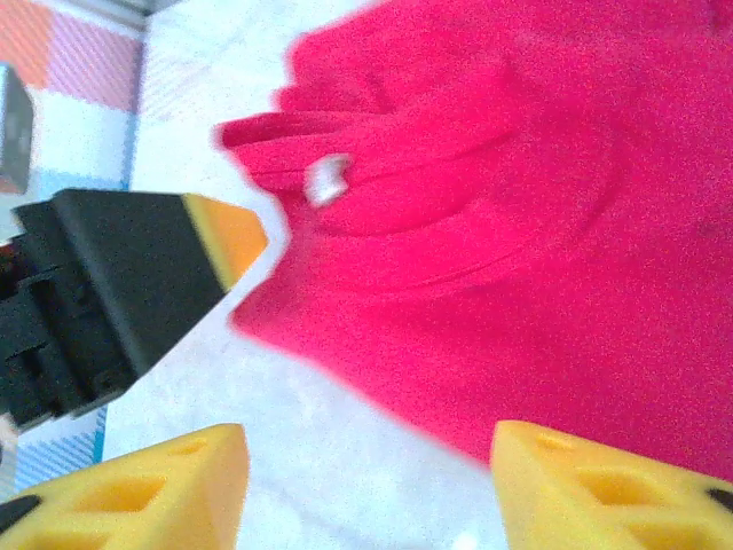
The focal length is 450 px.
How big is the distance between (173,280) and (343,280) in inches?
2.69

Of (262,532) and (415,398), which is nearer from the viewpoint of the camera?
(415,398)

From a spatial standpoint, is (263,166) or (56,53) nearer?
(263,166)

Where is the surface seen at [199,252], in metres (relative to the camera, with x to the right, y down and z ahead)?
(-0.054, -0.008, 0.149)

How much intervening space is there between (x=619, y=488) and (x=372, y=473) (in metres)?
0.18

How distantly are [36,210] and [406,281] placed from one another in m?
0.12

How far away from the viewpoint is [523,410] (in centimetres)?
15.1

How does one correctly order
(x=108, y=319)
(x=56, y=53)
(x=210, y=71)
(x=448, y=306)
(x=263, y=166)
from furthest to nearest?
(x=56, y=53)
(x=210, y=71)
(x=263, y=166)
(x=448, y=306)
(x=108, y=319)

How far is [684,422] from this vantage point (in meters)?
0.13

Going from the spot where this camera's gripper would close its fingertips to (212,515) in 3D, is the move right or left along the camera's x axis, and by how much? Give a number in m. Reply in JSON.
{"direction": "left", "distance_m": 0.027}

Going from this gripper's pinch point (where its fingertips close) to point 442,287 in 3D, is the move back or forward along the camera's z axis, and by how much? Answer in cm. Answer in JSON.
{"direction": "forward", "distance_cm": 7.3}

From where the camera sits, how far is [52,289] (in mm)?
135

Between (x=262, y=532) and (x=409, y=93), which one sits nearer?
(x=409, y=93)

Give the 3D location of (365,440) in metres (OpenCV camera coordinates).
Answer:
(0.003, 0.087, 0.238)

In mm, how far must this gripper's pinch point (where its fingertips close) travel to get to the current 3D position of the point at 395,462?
143

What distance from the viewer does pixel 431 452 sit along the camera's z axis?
208mm

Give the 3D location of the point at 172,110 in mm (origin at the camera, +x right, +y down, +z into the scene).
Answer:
(-181, -159, 428)

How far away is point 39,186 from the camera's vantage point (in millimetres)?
519

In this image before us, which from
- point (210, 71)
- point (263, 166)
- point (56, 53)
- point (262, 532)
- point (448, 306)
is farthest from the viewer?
point (56, 53)

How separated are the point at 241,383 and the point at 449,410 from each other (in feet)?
0.67

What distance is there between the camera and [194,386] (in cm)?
38.2

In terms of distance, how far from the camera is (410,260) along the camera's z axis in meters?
0.17

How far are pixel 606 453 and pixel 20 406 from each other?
158 millimetres

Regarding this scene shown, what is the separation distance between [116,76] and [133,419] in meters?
0.41

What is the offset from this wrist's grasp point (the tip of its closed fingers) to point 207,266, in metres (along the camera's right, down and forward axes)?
(-0.053, -0.038, 0.058)

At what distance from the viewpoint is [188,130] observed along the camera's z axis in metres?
0.40

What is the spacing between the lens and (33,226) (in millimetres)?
132
